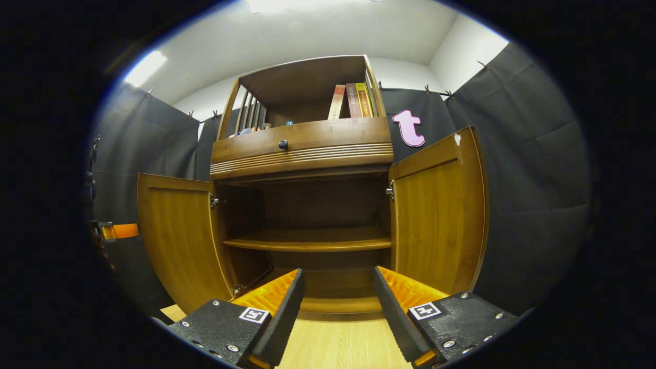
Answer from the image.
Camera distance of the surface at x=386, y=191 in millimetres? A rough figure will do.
441 millimeters
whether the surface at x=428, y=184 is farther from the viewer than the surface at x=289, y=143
no
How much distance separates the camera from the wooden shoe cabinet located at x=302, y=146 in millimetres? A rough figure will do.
445 millimeters
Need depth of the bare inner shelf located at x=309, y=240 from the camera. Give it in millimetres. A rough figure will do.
558 millimeters
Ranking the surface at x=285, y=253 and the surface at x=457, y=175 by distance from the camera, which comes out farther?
the surface at x=285, y=253
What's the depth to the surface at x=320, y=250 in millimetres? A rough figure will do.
452 millimeters
